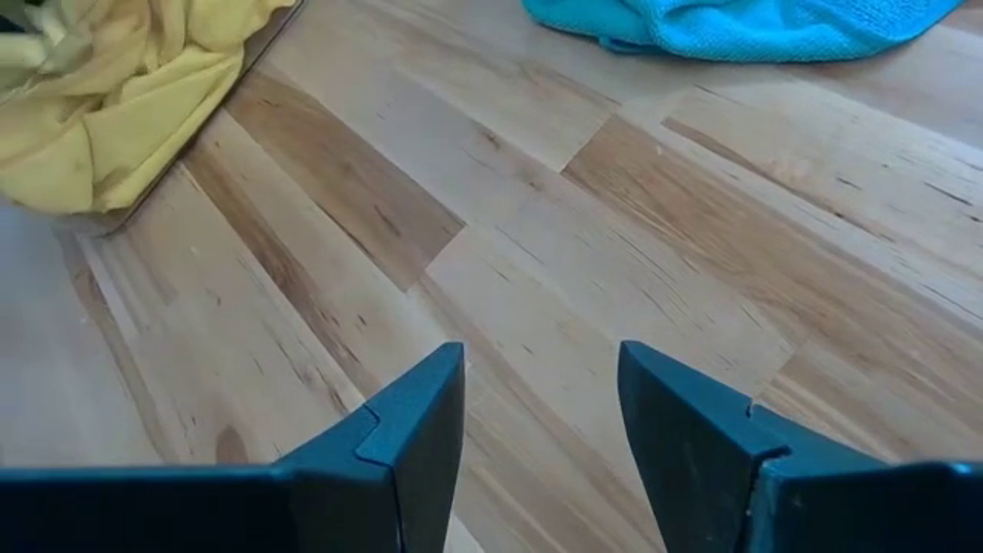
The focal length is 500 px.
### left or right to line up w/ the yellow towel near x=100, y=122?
left

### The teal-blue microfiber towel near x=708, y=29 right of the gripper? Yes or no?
yes

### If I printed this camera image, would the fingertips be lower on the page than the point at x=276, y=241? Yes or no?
yes

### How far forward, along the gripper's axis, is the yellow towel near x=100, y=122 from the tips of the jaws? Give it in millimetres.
~186 mm

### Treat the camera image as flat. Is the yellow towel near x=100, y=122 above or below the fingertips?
above

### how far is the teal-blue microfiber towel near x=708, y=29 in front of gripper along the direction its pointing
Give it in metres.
~0.142 m

